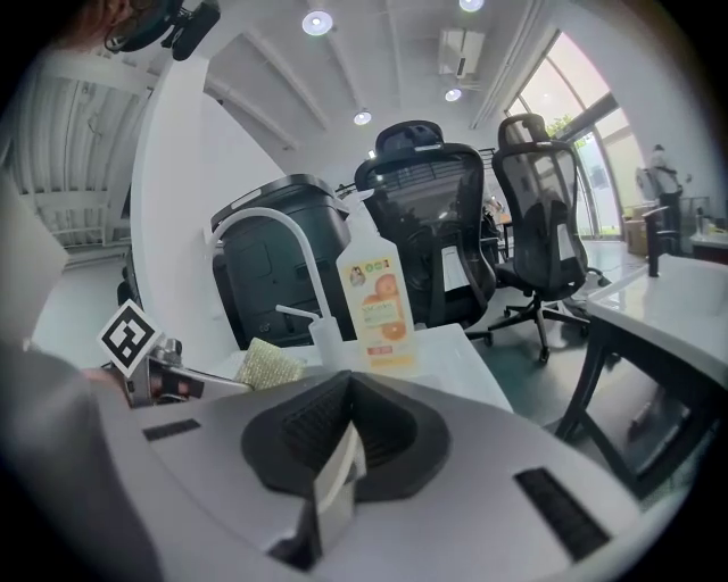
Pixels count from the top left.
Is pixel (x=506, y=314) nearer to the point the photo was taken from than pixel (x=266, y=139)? yes
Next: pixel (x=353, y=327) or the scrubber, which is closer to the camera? the scrubber
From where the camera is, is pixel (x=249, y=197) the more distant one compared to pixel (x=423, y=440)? yes
